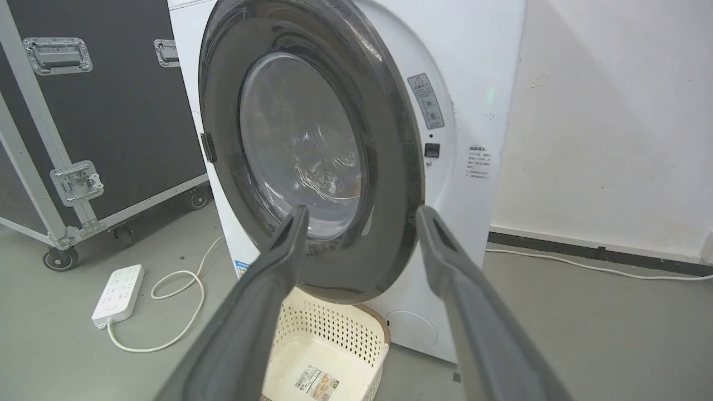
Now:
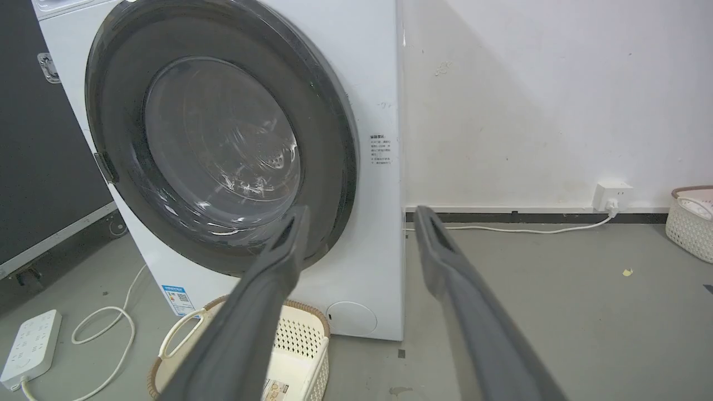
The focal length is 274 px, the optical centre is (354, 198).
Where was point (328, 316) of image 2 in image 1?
[387, 323]
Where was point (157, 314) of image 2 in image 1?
[224, 285]
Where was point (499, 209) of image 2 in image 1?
[584, 242]
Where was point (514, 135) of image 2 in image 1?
[615, 161]
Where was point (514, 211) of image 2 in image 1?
[601, 247]
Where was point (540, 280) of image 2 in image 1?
[625, 330]
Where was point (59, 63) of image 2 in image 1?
[182, 50]
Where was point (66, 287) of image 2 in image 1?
[151, 246]
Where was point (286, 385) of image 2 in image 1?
[336, 381]
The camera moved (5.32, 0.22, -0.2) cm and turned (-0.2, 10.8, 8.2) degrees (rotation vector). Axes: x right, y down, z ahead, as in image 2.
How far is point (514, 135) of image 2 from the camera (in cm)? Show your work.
In image 1: (615, 161)
Lens distortion: too large to triangulate
Estimated depth ~ 87.7 cm
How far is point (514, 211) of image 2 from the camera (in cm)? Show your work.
In image 1: (601, 247)
Lens distortion: too large to triangulate
Estimated depth ~ 98.0 cm
